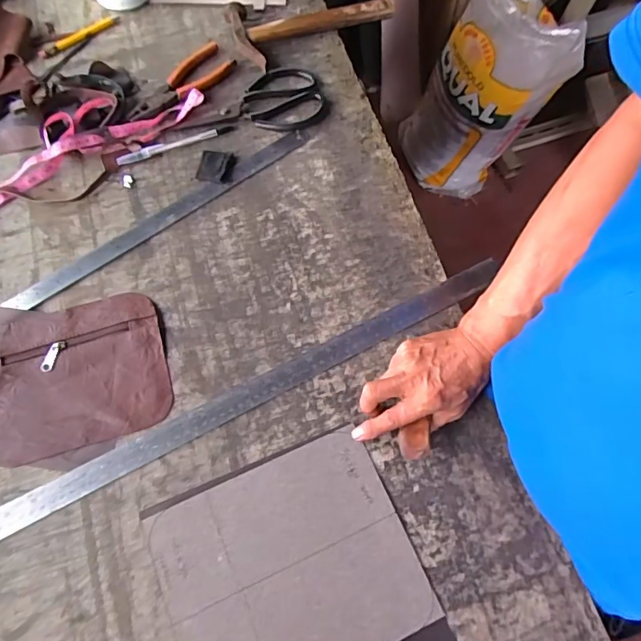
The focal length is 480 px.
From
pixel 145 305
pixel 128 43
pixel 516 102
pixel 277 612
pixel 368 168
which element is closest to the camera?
pixel 277 612

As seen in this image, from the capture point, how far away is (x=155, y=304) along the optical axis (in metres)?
0.550

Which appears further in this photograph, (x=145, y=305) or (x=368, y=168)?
(x=368, y=168)

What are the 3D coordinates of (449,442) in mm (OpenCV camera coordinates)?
(134, 127, 501)

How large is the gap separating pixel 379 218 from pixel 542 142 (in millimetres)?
1409

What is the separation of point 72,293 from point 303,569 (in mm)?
393

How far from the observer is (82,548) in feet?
1.510

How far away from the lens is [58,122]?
0.622m

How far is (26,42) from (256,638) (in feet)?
2.740

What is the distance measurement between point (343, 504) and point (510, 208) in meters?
1.369

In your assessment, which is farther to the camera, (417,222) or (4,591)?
(417,222)

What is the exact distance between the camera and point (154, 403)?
508 millimetres

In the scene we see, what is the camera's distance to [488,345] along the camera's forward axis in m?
0.464

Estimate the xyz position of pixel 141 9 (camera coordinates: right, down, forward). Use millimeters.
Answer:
(-272, -473, 723)

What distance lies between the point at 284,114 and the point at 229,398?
39.0 centimetres

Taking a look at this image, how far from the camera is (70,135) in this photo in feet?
1.984

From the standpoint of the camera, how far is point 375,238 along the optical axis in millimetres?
586

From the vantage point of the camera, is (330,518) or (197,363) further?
(197,363)

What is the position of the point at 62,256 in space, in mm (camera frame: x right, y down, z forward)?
(-310, -77, 575)

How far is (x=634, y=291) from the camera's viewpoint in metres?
0.265

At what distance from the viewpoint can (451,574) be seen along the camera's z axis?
17.95 inches

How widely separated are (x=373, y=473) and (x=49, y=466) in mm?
327

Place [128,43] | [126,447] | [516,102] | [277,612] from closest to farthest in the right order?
1. [277,612]
2. [126,447]
3. [128,43]
4. [516,102]
